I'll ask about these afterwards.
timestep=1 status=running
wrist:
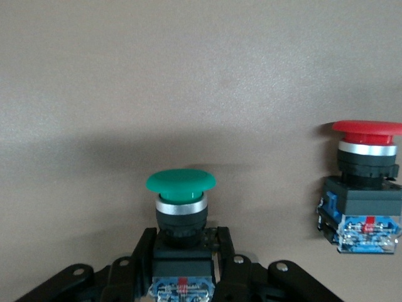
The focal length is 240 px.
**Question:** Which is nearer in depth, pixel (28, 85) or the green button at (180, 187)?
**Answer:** The green button at (180, 187) is nearer.

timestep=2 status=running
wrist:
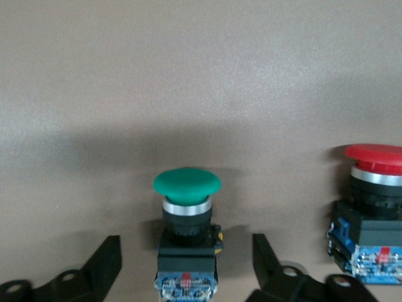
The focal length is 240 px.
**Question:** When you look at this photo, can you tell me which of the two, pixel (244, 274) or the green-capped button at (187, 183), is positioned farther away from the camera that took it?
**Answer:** Pixel (244, 274).

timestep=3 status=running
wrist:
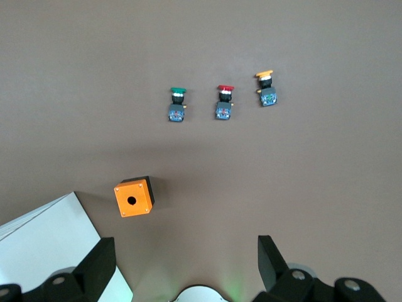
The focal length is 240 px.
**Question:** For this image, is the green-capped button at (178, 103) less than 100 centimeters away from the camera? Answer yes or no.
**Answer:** yes

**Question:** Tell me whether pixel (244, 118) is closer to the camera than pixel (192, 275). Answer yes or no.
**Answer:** yes

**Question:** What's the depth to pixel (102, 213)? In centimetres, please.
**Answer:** The depth is 66.0 centimeters.

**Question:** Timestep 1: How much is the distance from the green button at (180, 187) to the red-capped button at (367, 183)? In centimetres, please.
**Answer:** Close to 10.7 centimeters.

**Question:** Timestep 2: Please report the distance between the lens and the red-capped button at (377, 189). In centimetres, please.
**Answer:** The depth is 13.0 centimeters.

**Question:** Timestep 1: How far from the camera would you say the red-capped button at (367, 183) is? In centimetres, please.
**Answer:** I'd estimate 13.8 centimeters.

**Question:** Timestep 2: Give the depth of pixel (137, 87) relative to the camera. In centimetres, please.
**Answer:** 14.7 centimeters or so.

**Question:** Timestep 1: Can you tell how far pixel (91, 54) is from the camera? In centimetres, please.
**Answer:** It's 15.2 centimeters away.

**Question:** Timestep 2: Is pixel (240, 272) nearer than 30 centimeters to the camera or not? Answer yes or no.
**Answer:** yes

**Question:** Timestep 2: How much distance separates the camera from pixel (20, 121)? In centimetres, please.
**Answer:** Estimated at 15.1 centimeters.

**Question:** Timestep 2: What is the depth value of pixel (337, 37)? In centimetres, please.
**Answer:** I'd say 14.2 centimeters.

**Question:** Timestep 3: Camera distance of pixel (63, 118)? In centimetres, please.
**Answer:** Roughly 61.1 centimeters.

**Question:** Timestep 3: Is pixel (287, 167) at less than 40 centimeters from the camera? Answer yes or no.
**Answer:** no

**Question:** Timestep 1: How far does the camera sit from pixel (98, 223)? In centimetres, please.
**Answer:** Its depth is about 16.7 centimeters.

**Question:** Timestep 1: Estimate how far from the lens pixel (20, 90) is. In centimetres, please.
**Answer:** I'd estimate 15.5 centimeters.

